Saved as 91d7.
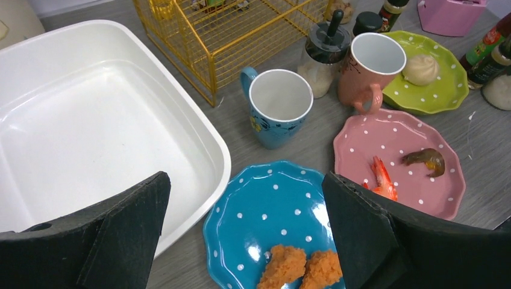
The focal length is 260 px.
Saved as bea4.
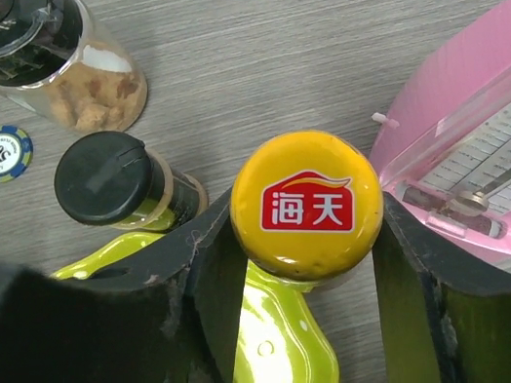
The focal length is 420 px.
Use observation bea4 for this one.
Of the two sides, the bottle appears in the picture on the left.
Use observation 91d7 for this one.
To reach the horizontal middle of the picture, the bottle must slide left.
